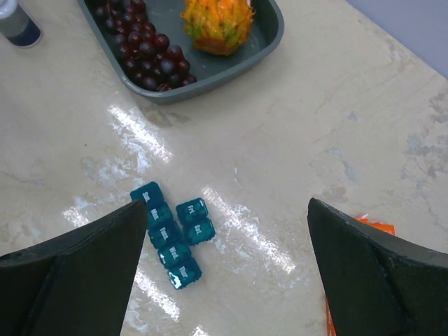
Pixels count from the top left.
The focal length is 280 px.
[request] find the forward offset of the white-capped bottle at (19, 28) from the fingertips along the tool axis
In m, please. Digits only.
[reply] 0.327
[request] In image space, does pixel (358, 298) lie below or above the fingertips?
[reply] below
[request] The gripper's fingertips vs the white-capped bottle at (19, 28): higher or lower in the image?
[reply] lower
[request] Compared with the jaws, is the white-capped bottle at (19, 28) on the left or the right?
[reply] left
